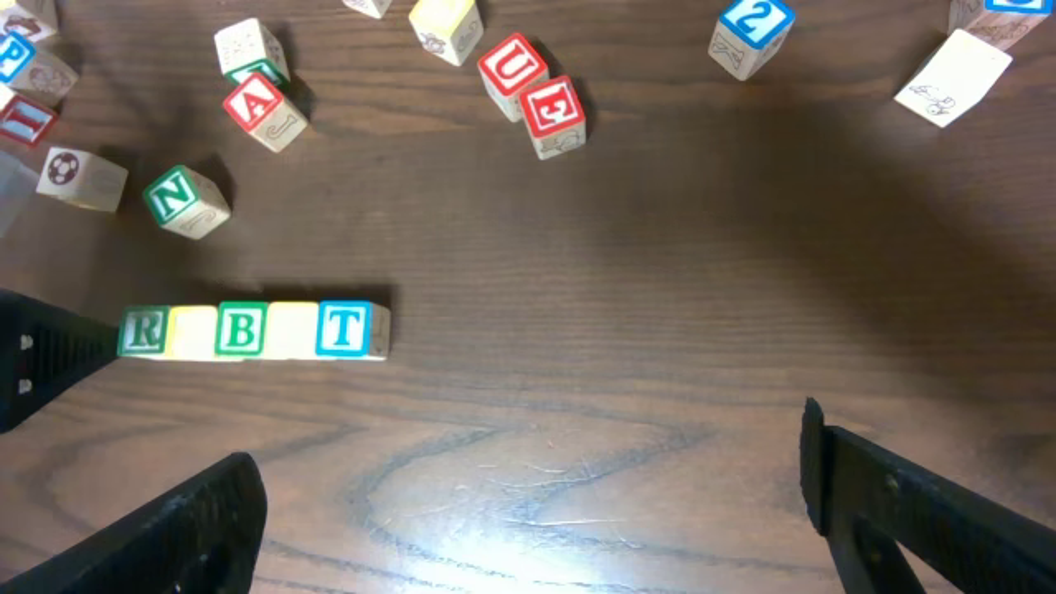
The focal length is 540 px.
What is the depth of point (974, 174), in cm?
28.6
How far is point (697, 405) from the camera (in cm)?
28.4
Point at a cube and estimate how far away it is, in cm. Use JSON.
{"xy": [185, 198], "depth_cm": 31.2}
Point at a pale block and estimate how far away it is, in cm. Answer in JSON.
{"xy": [83, 180], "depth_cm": 32.6}
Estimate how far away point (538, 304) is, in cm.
30.5
